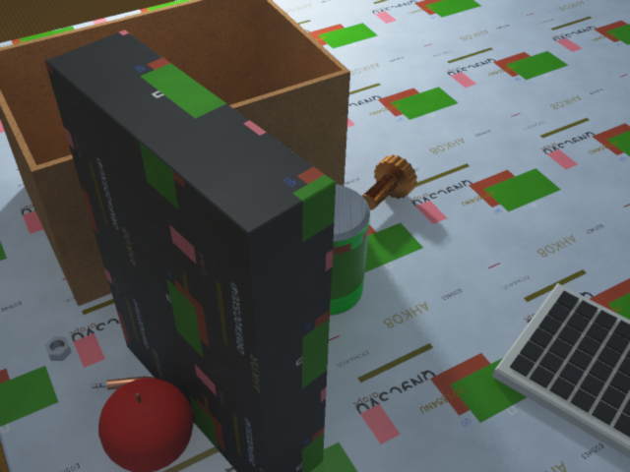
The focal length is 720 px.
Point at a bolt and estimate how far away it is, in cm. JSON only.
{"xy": [391, 181], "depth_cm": 78.4}
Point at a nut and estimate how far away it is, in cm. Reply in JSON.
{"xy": [60, 353], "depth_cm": 64.6}
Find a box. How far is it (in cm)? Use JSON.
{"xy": [206, 248], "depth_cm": 39.6}
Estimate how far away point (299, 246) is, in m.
0.383
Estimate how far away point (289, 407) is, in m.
0.486
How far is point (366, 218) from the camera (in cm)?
63.3
